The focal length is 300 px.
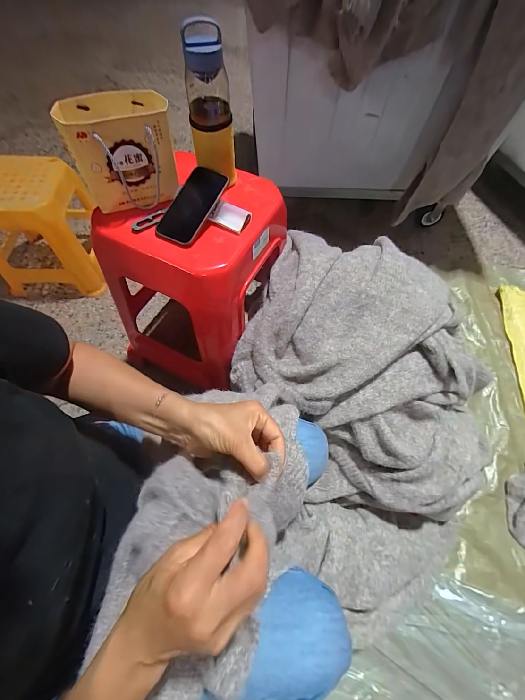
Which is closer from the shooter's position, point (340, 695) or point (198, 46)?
point (198, 46)

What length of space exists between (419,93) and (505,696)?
4.577 feet

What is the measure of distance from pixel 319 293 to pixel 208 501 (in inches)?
17.59

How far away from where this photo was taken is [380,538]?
0.613m

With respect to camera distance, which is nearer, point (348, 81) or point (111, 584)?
point (111, 584)

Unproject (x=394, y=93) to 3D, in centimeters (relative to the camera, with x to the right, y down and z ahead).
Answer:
(34.5, -67.0, 78.2)

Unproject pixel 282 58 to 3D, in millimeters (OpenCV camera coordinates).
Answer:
(47, -698, 715)

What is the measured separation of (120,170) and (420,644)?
1106mm

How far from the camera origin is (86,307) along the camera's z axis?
3.271 feet

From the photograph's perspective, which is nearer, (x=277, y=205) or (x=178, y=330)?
(x=277, y=205)

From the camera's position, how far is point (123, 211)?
54.9 cm

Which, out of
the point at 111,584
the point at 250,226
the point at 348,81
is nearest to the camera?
the point at 111,584

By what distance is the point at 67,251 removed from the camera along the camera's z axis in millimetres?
887

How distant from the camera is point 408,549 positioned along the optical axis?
0.644 meters

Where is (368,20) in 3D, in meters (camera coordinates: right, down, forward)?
(0.197, -0.616, 0.558)

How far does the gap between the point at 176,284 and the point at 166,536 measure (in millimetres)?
394

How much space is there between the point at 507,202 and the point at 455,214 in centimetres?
18.5

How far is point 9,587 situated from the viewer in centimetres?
20.0

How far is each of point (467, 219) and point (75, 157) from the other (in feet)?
4.756

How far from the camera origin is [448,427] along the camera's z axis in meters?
0.651

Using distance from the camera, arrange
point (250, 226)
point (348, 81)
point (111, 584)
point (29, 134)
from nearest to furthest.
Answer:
point (111, 584), point (250, 226), point (348, 81), point (29, 134)

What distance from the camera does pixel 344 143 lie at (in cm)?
95.1

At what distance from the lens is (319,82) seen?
2.428ft
